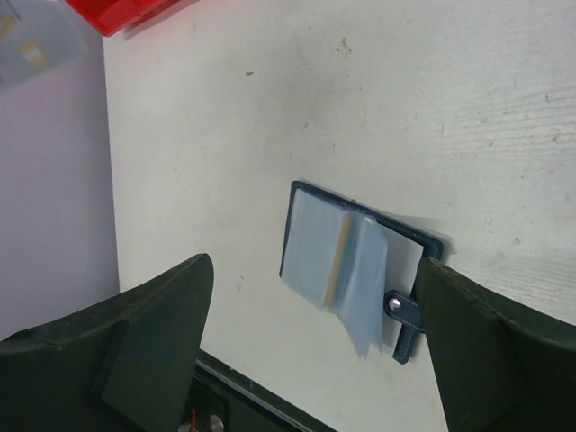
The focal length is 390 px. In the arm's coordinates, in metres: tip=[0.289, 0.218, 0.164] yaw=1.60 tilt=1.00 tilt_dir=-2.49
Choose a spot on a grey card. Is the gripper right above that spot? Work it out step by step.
Grey card: at (22, 40)
Where the gripper would land: (473, 221)
Gap right in the image: about -0.168 m
Gap up in the image: about 0.106 m
Image right, in the arm's axes = (cos(yaw), sin(yaw)) = (cos(1.60), sin(1.60)) = (-0.029, 1.000)
Image up, in the arm's axes = (-sin(yaw), cos(yaw)) = (-1.000, -0.029)
Move = gap right * image right + gap up * image up = -0.168 * (-0.029, 1.000) + 0.106 * (-1.000, -0.029) = (-0.101, -0.171) m
Goal = tip + move = (0.289, 0.218) + (-0.101, -0.171) = (0.188, 0.047) m
Length of the move = sqrt((-0.101)^2 + (-0.171)^2) = 0.199 m
Lined up (within 0.02 m)? 0.199 >= 0.02, so no
